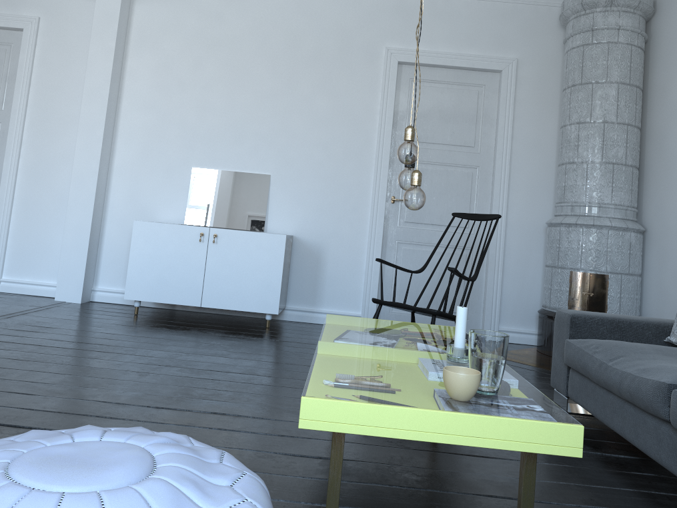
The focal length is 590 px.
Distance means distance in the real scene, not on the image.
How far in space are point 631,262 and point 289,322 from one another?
272 cm

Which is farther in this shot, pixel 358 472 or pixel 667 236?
pixel 667 236

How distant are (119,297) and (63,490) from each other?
4595mm

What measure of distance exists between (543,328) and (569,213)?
917mm

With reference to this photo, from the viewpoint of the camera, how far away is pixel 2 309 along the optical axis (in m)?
4.35

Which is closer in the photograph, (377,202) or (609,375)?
(609,375)

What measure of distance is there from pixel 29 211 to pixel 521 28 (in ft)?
15.3

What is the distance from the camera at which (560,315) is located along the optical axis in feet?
10.1

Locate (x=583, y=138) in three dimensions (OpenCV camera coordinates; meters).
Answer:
(1.91, -0.90, 4.51)

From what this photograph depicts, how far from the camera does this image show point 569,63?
4644 millimetres

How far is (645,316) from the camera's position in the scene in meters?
4.52

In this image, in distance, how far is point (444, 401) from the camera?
8.27 m

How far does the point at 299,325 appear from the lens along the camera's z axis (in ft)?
16.2

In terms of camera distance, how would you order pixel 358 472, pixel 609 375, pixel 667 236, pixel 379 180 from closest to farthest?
pixel 358 472 < pixel 609 375 < pixel 667 236 < pixel 379 180

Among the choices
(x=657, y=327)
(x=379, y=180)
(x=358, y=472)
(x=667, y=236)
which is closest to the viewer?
(x=358, y=472)

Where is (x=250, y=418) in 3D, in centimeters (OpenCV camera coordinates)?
(-35, 65, 244)

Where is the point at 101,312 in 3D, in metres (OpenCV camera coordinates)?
(-1.83, 0.45, 4.63)

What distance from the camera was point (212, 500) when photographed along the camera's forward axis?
0.89 m

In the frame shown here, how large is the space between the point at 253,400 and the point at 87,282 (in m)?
2.98

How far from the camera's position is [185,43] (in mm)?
5106

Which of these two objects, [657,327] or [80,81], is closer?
[657,327]

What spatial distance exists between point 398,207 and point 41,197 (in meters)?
3.16

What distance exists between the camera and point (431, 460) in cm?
217
